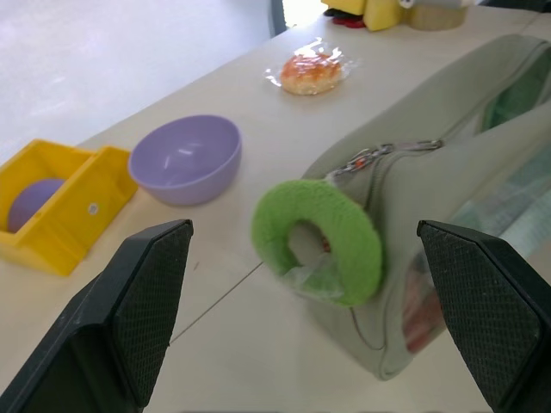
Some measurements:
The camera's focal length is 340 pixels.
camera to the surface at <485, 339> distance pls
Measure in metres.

0.07 metres

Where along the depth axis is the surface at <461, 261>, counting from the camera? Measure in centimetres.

8 centimetres

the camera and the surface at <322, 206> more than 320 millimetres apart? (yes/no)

no

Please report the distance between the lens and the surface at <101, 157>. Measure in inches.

15 inches

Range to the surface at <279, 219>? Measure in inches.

7 inches

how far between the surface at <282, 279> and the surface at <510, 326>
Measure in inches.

5 inches

